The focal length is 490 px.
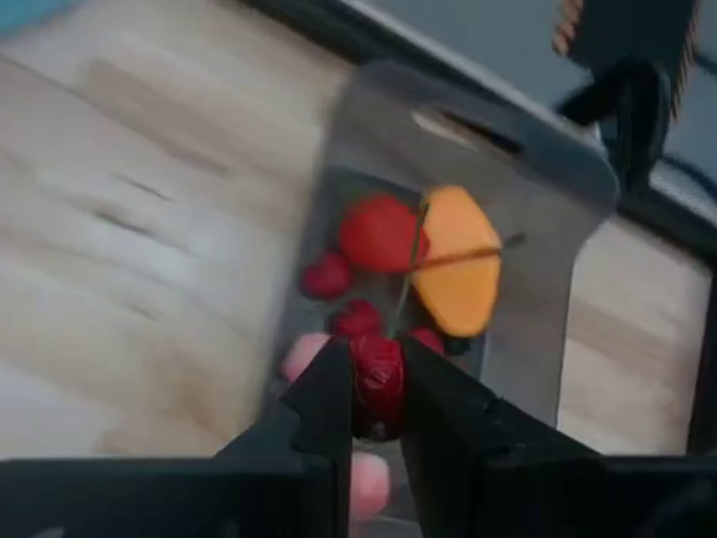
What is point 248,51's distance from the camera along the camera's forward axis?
272 mm

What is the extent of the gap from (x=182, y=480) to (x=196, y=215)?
8.85 inches

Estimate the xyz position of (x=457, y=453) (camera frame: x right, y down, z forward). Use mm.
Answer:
(13, 25, 66)

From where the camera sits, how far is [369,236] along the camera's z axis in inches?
9.23

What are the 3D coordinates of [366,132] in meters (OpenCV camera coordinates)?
(0.004, -0.080, 0.287)

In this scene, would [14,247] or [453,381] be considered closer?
[453,381]

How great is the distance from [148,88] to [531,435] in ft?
0.837

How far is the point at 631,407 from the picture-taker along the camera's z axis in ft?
1.015

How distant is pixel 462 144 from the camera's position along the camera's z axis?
0.308m

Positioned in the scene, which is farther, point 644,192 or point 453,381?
point 644,192

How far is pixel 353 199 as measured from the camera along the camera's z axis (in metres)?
0.275

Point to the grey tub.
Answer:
(560, 195)

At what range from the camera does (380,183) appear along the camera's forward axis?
0.928ft

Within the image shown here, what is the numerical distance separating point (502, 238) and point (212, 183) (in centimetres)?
17.5

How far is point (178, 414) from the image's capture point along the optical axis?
0.222 meters

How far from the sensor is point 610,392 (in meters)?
0.306

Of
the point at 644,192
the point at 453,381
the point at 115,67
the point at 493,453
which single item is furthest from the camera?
the point at 644,192

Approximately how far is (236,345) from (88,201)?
101mm
